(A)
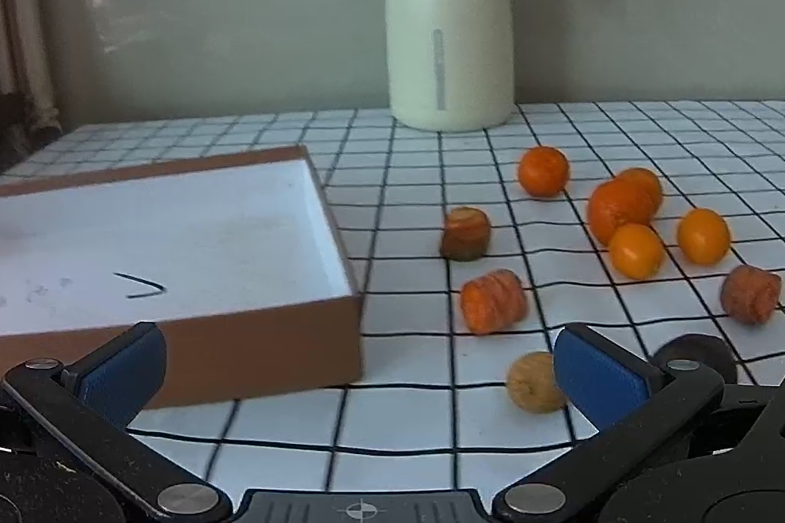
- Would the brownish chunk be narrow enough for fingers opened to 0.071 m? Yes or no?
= Yes.
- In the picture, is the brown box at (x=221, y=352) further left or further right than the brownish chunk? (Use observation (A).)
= left
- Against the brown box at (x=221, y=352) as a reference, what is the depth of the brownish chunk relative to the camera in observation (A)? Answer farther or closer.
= farther
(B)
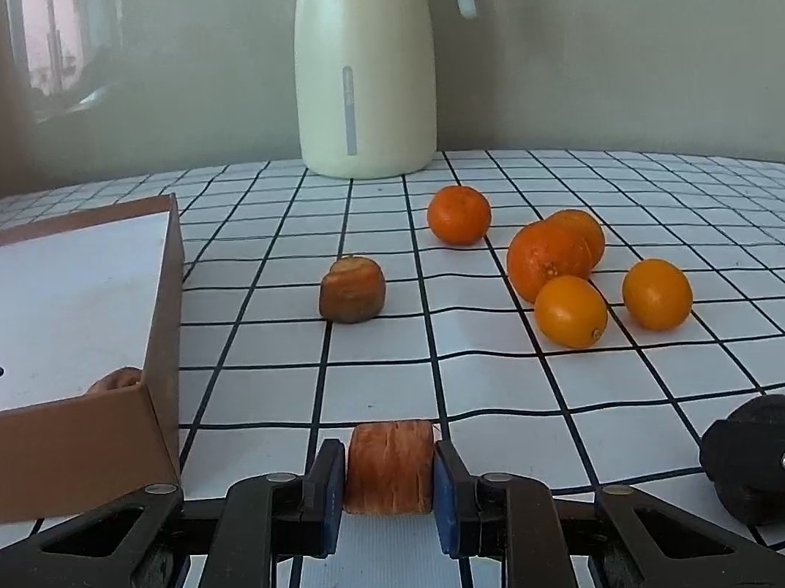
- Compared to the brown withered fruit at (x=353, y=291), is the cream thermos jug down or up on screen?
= up
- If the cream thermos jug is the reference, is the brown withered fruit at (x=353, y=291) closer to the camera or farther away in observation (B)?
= closer
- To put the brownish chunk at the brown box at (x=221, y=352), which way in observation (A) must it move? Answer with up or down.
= down
